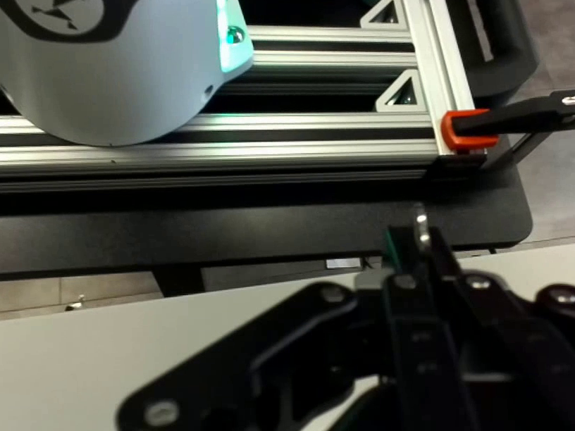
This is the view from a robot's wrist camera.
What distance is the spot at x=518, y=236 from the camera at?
approx. 382 millimeters
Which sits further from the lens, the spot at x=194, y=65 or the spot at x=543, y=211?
the spot at x=543, y=211
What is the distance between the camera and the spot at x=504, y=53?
approx. 418 millimeters
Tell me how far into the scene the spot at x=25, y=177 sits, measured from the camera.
approx. 341 millimeters
